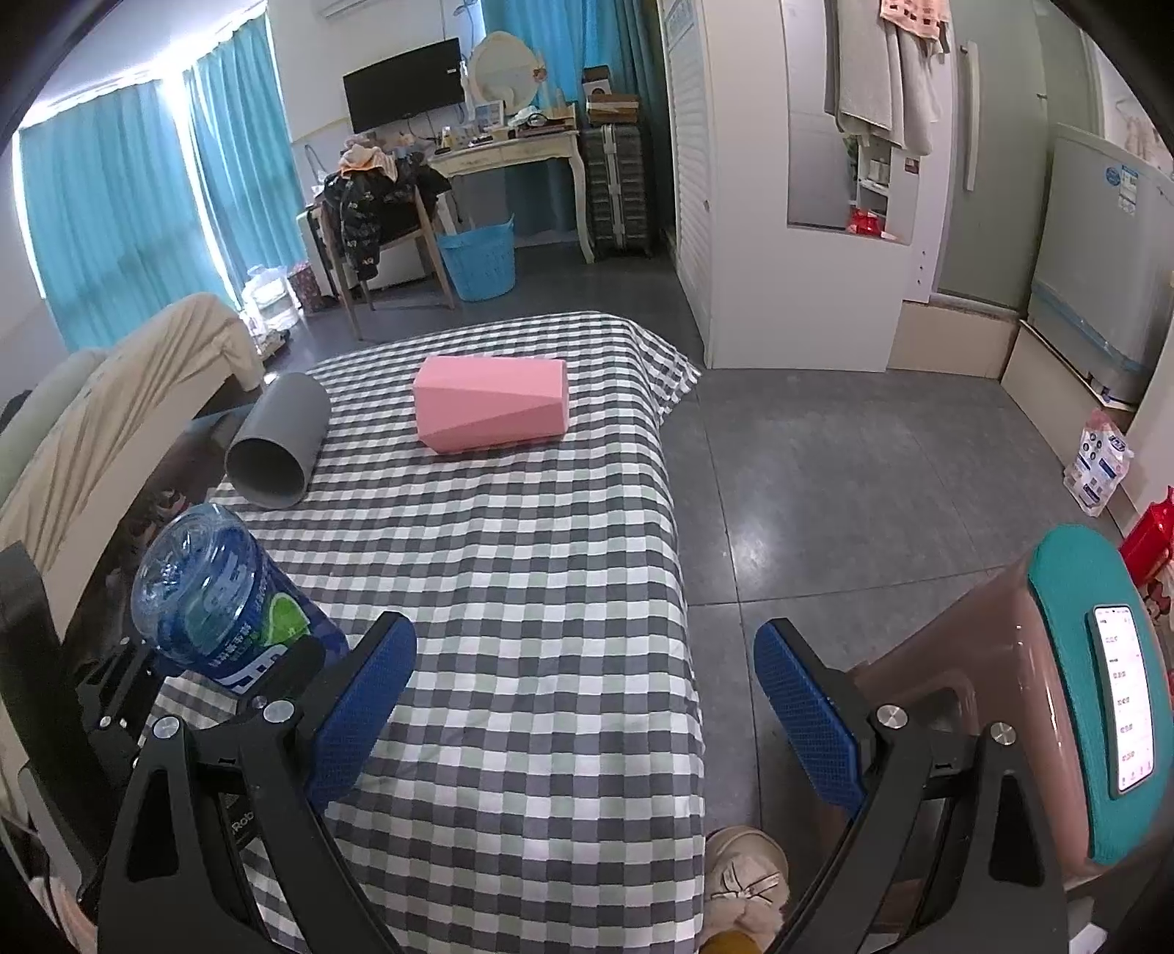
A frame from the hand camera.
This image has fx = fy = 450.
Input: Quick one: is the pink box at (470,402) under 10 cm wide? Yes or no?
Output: yes
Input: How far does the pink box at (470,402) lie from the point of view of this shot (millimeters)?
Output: 277 mm
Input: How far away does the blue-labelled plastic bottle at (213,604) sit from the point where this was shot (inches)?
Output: 4.8 in
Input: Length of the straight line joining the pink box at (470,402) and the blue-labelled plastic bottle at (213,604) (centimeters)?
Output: 19.5 cm
